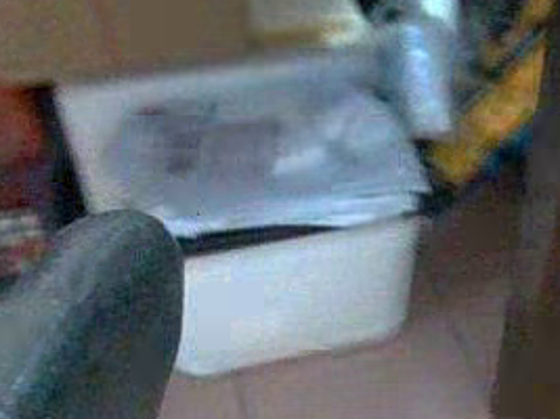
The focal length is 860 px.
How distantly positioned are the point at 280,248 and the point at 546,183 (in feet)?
1.033

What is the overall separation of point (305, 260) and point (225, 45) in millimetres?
287

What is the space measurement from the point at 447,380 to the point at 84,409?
0.978m

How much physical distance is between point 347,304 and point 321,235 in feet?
0.433

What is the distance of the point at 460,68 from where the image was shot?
0.996m

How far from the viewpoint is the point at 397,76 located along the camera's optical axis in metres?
1.013

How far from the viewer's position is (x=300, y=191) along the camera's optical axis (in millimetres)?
894

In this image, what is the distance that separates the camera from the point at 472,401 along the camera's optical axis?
98.2cm

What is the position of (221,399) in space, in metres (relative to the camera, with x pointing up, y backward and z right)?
(-0.227, -1.026, -0.067)

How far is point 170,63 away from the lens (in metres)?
1.031

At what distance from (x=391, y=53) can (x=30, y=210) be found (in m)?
0.493

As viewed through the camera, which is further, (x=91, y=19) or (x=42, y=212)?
(x=42, y=212)

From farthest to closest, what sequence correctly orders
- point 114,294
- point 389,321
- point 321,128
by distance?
point 389,321
point 321,128
point 114,294

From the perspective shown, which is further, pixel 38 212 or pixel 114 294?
pixel 38 212

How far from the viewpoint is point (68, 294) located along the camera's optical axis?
0.080 meters

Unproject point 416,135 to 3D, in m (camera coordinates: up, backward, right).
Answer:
(0.090, -1.000, 0.164)

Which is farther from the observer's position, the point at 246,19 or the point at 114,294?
the point at 246,19

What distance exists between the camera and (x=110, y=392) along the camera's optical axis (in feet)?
0.263

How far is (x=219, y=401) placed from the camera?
1.024 m

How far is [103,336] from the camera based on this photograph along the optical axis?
0.258 ft

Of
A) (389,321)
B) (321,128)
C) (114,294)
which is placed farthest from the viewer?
(389,321)

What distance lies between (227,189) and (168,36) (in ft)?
0.734

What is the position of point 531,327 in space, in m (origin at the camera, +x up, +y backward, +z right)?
(-0.115, -0.795, 0.245)
